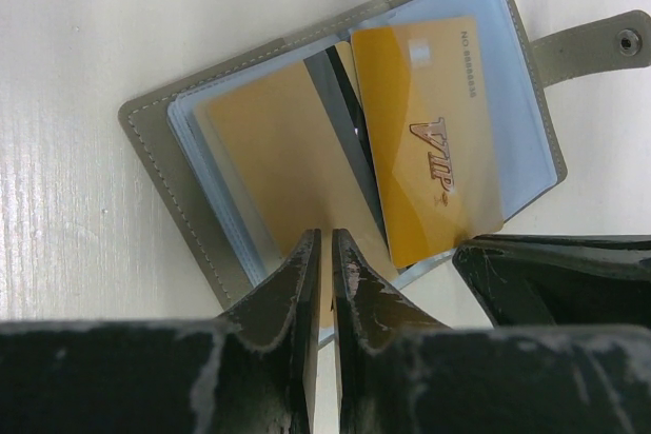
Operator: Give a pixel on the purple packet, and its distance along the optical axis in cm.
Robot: can't see any purple packet
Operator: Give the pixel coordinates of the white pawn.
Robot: white pawn not visible
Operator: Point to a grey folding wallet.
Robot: (153, 154)
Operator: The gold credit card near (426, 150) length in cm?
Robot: 8.4
